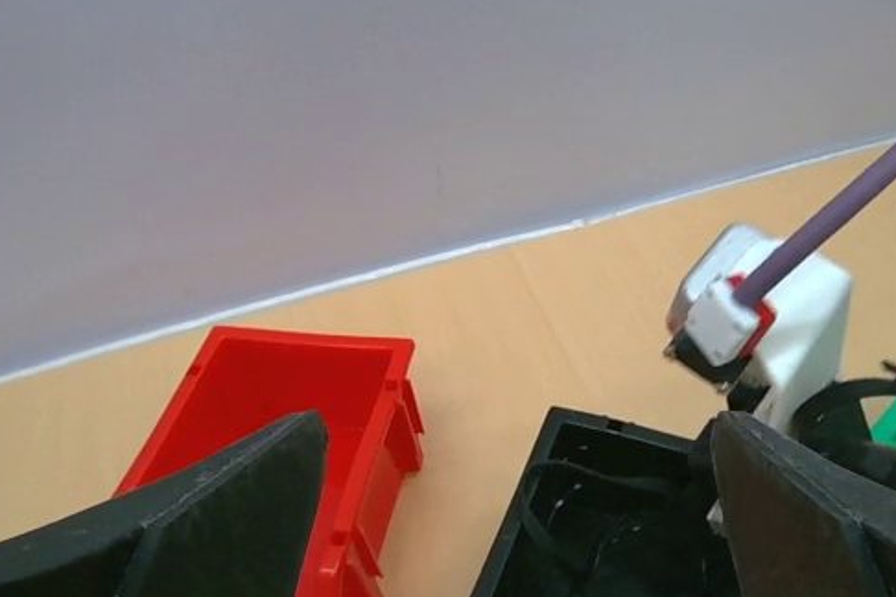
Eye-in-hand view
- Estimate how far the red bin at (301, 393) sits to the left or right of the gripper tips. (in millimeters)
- 139 millimeters left
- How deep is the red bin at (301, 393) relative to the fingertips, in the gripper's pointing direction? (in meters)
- 0.168 meters
